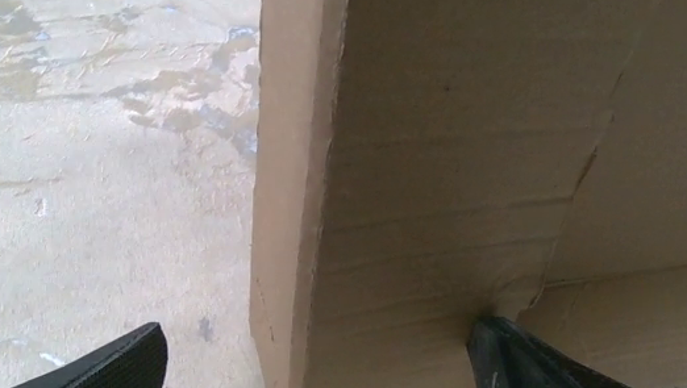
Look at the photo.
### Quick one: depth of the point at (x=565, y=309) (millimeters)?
217 millimeters, roughly.

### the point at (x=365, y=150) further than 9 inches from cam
no

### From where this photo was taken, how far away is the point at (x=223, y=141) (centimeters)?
Its depth is about 28.6 centimeters.

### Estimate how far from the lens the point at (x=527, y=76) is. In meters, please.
Around 0.102 meters.

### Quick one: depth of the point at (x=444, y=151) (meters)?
The point at (x=444, y=151) sits about 0.107 meters away.

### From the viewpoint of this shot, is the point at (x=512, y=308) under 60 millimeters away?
no

